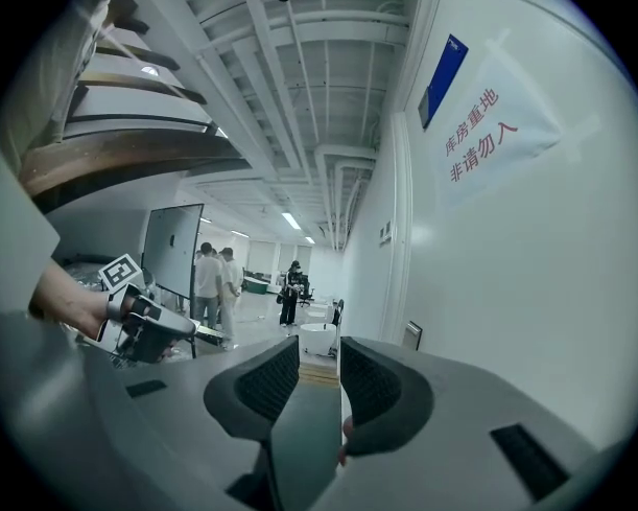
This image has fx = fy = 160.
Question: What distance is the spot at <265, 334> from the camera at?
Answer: 298.9 cm.

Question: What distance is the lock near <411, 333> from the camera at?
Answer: 36.0 cm.

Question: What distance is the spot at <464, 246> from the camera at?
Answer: 22.8 cm.

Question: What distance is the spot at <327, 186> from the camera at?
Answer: 179.5 cm.

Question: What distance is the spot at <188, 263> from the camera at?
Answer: 121.5 cm.

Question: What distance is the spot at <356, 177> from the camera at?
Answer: 148.7 cm.

